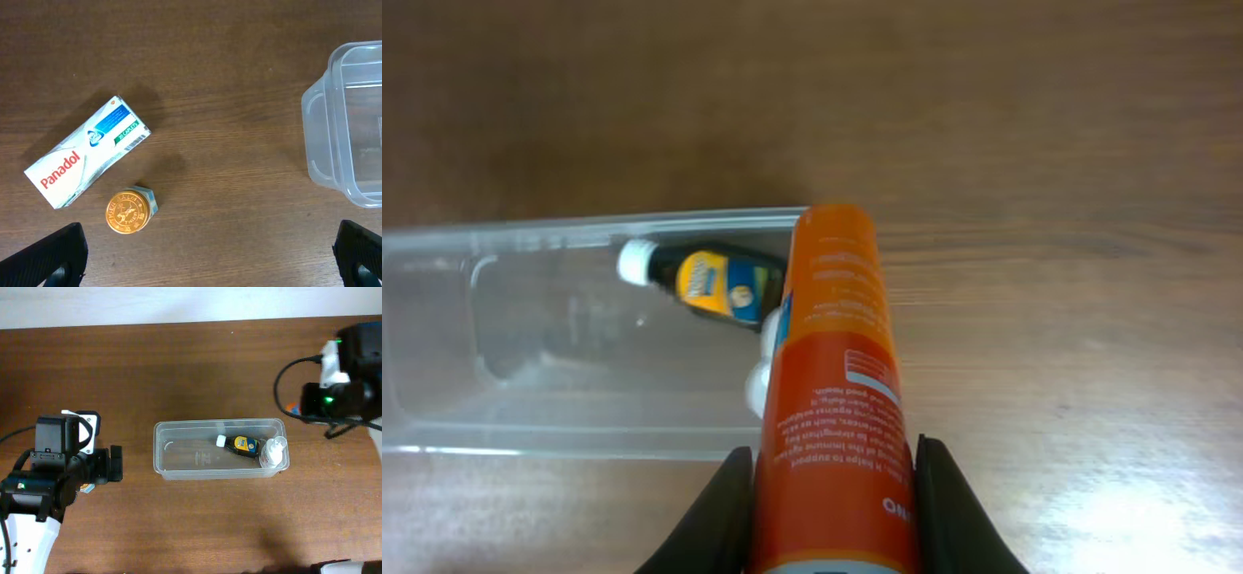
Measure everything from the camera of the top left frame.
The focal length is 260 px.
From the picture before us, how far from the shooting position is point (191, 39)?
308mm

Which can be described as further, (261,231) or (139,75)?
(139,75)

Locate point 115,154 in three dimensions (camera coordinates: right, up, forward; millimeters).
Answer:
(-76, -11, 270)

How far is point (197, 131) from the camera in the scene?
0.296 meters

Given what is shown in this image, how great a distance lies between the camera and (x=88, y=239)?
29.1cm

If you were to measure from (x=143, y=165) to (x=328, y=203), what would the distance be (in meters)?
0.215

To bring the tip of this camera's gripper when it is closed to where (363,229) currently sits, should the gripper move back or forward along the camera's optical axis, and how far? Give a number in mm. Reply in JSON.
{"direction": "back", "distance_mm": 17}

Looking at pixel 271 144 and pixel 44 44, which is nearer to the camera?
pixel 271 144

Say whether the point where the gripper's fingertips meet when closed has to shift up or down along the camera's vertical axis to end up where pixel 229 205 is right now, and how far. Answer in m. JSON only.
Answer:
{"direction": "down", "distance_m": 0.035}

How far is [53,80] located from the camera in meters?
0.311

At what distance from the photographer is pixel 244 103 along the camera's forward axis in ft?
0.975

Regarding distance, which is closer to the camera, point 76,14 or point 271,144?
point 271,144

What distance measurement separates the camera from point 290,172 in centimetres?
28.7

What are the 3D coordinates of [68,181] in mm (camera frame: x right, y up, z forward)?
(-120, -37, 266)

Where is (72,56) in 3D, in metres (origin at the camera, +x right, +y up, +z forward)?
(-0.138, 0.102, 0.313)

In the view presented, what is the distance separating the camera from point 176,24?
31.1 centimetres

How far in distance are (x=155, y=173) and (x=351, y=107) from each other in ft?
0.793

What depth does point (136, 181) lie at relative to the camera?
29.4cm

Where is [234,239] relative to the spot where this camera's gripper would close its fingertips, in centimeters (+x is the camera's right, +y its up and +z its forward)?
(4.1, -7.3, 18.8)

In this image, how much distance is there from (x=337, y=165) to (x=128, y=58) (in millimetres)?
250

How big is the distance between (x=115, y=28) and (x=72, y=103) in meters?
0.102

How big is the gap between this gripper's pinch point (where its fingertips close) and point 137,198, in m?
0.157

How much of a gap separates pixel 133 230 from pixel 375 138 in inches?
11.29

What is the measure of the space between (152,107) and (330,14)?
0.806ft

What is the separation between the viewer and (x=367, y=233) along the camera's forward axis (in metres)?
0.075
